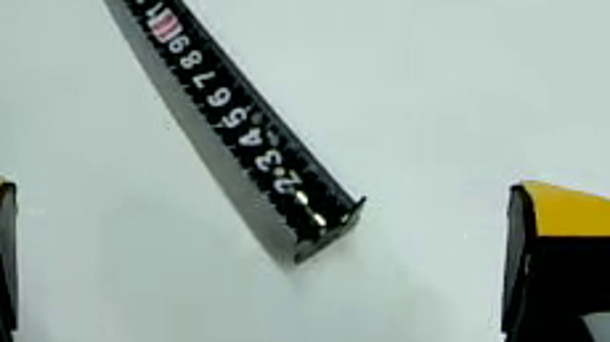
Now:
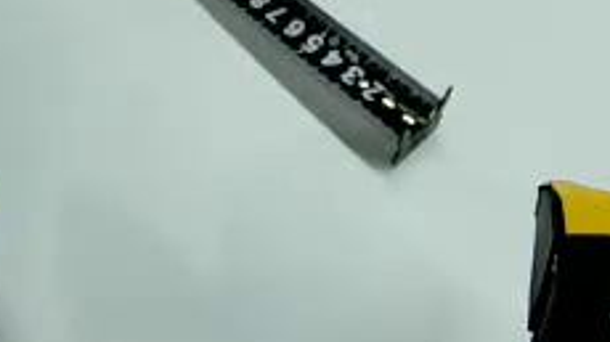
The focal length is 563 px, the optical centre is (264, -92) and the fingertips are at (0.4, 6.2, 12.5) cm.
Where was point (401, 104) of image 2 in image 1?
[315, 201]
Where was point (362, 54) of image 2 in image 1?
[282, 137]
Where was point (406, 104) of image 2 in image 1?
[320, 202]
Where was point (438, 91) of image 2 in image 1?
[354, 195]
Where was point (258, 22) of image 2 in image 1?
[183, 85]
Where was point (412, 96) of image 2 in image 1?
[328, 195]
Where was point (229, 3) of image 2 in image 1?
[159, 59]
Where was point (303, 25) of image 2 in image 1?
[229, 95]
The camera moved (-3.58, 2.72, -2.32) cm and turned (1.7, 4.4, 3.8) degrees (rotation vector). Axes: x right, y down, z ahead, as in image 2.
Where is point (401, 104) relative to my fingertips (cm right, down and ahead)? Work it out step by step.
Match in image 1: (315, 201)
Lens distortion: too large to triangulate
Estimated depth ~ 17.3 cm
Right of the camera ~ 4.5 cm
Down from the camera ~ 6.4 cm
From the fingertips = (right, down, depth) - fingertips = (4.5, 6.4, 17.3) - (0.4, 6.2, 12.5) = (4.1, 0.2, 4.8) cm
Would closing now pinch that exact spot? no
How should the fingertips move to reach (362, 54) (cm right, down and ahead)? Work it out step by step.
Match in image 1: (282, 137)
Lens distortion: large, but it has little effect on this depth
Without the rotation = (282, 137) rotated by (-1.7, -4.4, -3.8) degrees = (255, 156)
Shift in x = 255 - 362 = -107 px
Pixels from centre = 255 - 264 = -9 px
Depth = (focal length * move right - pixels from centre * move ahead) / shift = (563 * (-3.58) - (-9) * (-2.32)) / (-107) = (-2015.54 - 20.88) / (-107) = -2036.42 / (-107) = 19.0 cm
Right of the camera ~ 3.4 cm
Down from the camera ~ 5.1 cm
From the fingertips = (right, down, depth) - fingertips = (3.4, 5.1, 19.0) - (0.4, 6.2, 12.5) = (3.0, -1.1, 6.5) cm
Would closing now pinch that exact spot? no
